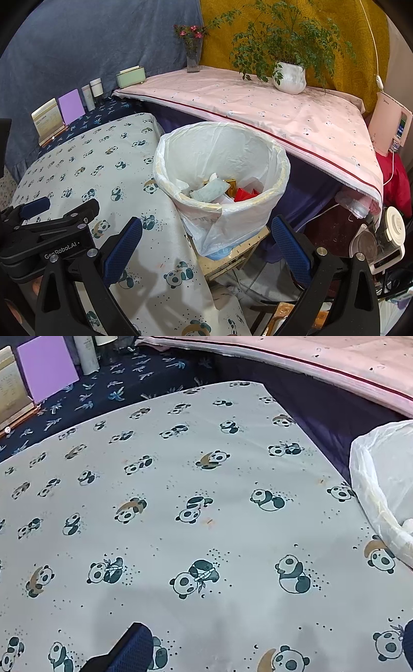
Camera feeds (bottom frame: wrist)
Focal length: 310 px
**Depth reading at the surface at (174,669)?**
Roughly 175mm from the viewpoint.

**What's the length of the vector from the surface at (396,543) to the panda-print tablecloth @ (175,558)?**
Approximately 170mm.

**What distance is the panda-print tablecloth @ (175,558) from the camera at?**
Its depth is about 239mm.

